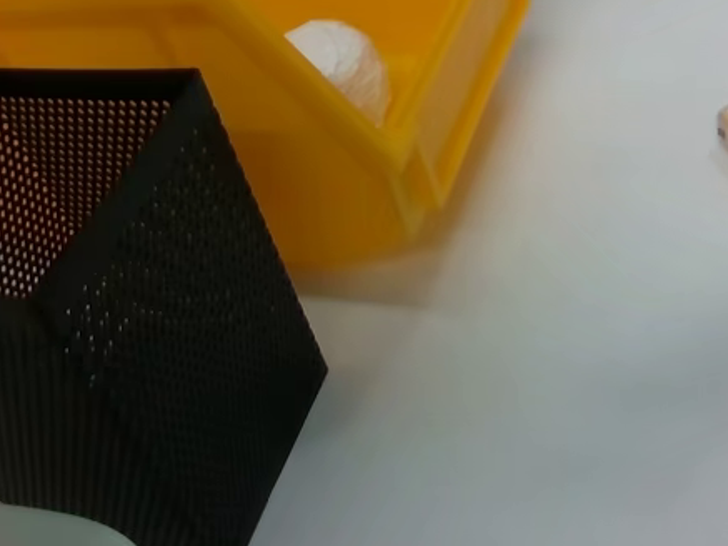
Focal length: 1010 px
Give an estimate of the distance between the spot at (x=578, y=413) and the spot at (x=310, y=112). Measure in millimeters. 106 millimeters.
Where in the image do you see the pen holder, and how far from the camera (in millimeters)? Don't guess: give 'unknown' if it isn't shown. (x=72, y=362), 199 millimeters
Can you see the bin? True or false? True.
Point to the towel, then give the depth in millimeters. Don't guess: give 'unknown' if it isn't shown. unknown
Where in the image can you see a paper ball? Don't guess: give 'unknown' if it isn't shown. (x=339, y=62)
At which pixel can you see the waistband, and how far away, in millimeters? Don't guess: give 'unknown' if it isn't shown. unknown
